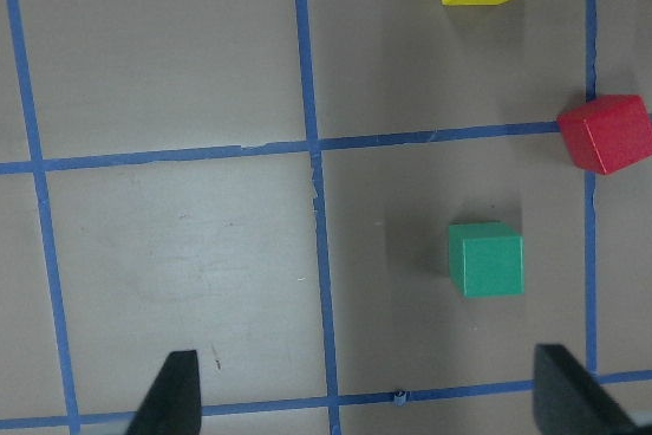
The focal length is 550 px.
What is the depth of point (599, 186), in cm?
48.4
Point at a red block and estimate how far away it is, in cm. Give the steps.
Pixel: (608, 134)
Endpoints: (594, 101), (624, 167)
Apparent span = √((624 - 594)² + (167 - 101)²) = 72 px
True span ≈ 5.9 cm
Depth = focal length · true span / apparent span = 550 · 5.9 / 72 = 45.1 cm
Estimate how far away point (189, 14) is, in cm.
45.8
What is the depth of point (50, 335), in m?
0.495
